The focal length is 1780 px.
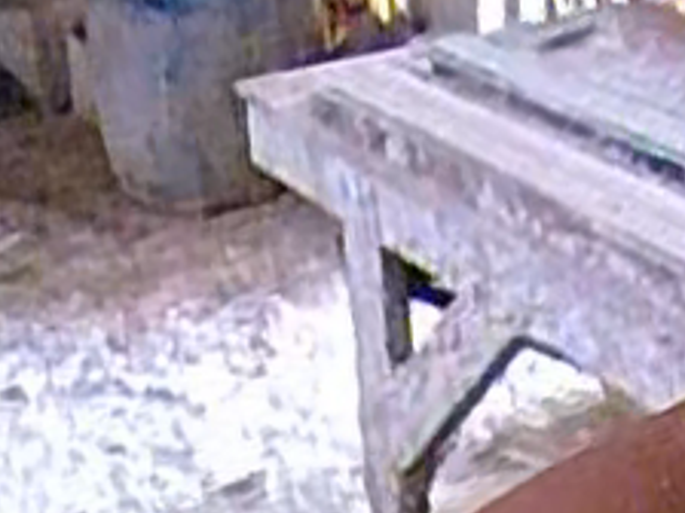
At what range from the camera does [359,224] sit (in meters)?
1.87

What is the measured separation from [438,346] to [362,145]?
22.4 centimetres

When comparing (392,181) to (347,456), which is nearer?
(392,181)

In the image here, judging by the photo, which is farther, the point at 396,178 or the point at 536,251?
the point at 396,178

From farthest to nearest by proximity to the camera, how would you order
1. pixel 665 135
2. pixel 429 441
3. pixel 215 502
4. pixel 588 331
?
pixel 215 502, pixel 429 441, pixel 665 135, pixel 588 331

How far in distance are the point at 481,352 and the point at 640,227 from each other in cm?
30.4

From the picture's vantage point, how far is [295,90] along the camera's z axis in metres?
2.02

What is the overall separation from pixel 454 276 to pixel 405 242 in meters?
0.07

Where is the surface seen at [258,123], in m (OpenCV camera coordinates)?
(-0.097, -0.154, 2.062)

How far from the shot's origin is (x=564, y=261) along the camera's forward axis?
5.312 ft

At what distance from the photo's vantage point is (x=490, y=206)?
1632 millimetres

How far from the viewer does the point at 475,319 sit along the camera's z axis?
177.2cm

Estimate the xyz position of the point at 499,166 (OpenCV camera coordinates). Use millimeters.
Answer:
(146, -83, 1639)

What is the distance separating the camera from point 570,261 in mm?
1620

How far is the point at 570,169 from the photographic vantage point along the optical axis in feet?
5.31

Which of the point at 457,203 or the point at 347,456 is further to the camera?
the point at 347,456

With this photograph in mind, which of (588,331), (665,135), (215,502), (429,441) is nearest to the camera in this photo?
(588,331)

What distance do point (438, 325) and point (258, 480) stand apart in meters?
1.16

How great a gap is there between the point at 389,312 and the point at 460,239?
23.9 cm

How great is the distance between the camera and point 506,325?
1680mm

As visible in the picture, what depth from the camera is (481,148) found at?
1691 mm

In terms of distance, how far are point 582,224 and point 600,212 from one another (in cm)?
2.0

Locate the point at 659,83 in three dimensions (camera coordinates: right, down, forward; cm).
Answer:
(34.4, -18.8, 191.6)
